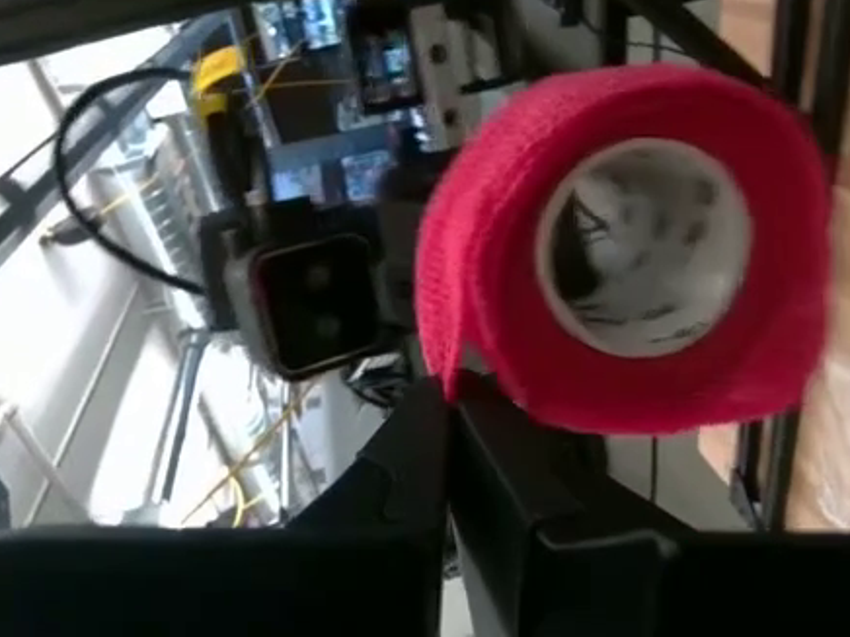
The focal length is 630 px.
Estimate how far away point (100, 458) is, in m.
3.44
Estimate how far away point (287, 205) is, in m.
0.23
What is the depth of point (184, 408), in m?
4.08
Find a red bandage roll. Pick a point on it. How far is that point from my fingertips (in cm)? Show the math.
Where the fingertips would meet: at (451, 403), depth: about 11.0 cm
Red bandage roll: at (624, 244), depth: about 14.4 cm
Ahead = object depth - fingertip depth = 14.4 - 11.0 = 3.4 cm
Right of the fingertips: about 4.3 cm
Down from the fingertips: about -3.0 cm
Total distance = sqrt(ahead^2 + right^2 + down^2) = sqrt(3.4^2 + 4.3^2 + (-3.0)^2) = 6.2 cm
